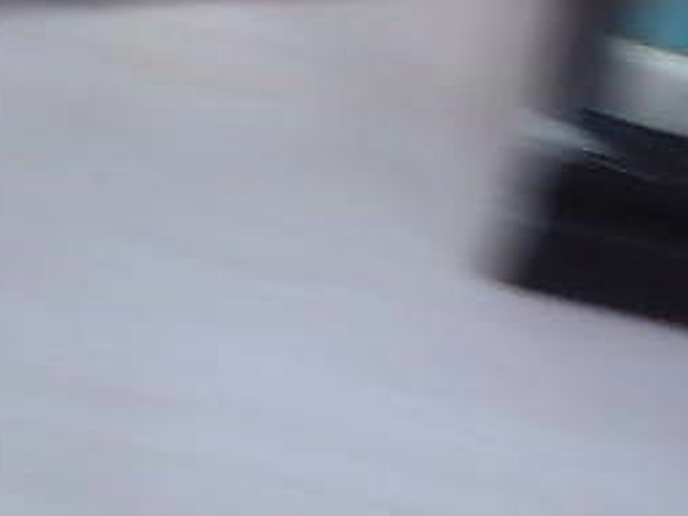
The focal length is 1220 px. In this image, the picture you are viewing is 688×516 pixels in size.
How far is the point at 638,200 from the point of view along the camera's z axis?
16.01 inches

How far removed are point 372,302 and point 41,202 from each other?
0.395ft

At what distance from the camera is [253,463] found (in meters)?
0.351

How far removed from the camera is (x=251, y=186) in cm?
44.5

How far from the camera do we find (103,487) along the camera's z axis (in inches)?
13.18

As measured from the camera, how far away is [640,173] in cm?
40.4

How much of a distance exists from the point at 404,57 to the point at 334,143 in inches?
2.74

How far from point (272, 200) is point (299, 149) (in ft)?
0.110

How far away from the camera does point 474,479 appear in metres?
0.360

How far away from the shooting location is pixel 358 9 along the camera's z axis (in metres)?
0.546

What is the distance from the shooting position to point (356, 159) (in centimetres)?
46.6

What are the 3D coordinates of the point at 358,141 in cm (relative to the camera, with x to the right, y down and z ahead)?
(0.5, -4.4, 47.4)

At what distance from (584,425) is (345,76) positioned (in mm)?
189

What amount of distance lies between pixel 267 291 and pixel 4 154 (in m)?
0.114

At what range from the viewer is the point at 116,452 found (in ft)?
1.131

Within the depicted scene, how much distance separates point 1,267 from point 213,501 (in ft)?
0.378

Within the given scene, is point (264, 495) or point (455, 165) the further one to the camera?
point (455, 165)

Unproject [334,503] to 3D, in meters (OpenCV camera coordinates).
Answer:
(-0.002, 0.070, 0.345)

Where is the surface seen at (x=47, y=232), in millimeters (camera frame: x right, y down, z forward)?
(-101, -9, 410)
